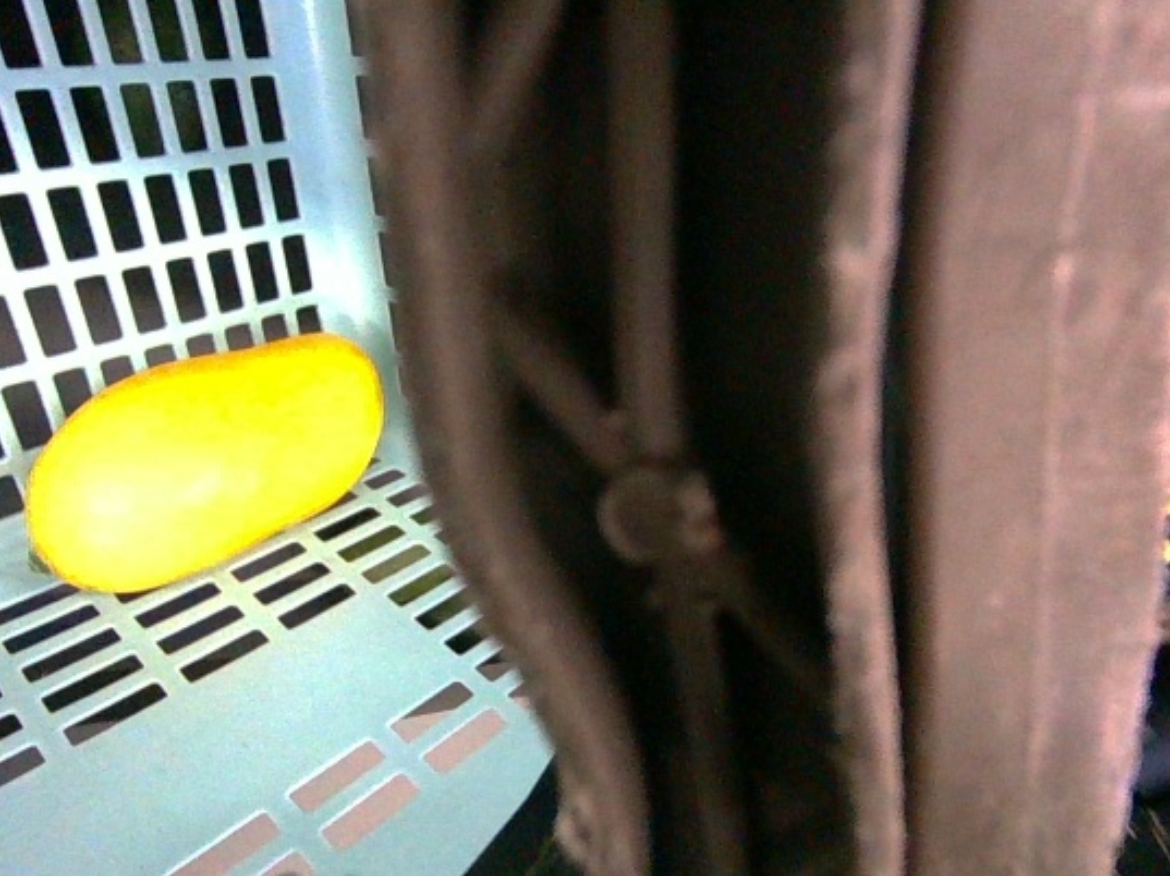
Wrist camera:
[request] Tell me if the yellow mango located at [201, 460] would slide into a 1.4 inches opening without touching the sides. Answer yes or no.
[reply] No
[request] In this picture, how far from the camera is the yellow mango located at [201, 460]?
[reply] About 0.258 meters
